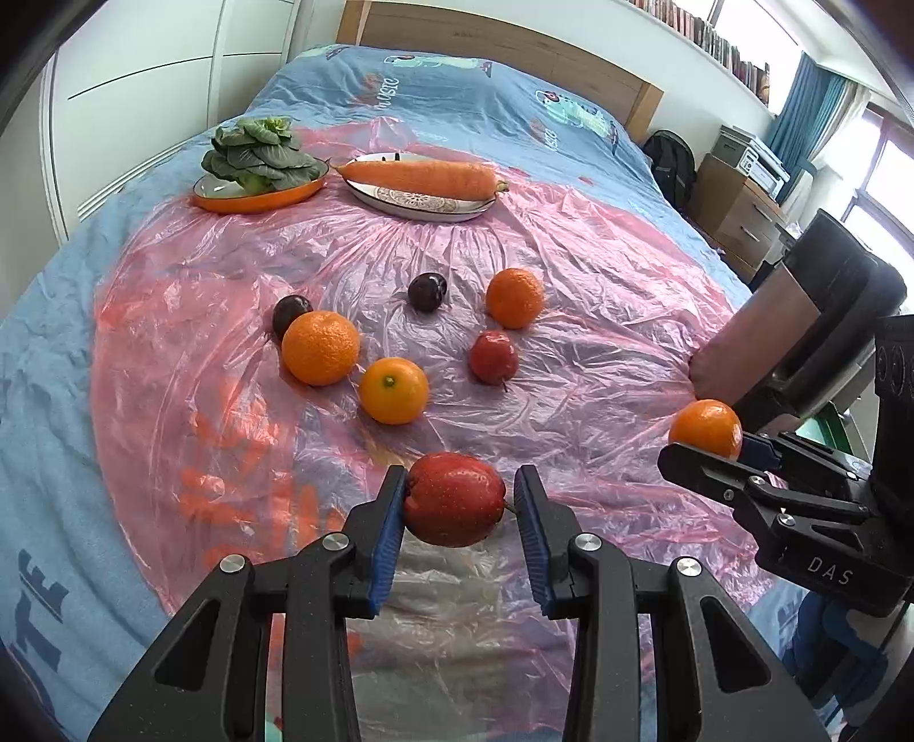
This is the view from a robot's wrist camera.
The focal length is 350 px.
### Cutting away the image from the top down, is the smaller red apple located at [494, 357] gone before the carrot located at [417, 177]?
no

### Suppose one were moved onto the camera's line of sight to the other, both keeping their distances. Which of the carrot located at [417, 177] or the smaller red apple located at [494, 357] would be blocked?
the carrot

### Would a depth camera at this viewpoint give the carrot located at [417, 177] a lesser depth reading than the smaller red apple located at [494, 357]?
no

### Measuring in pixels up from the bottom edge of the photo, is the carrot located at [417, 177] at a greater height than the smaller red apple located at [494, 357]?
yes

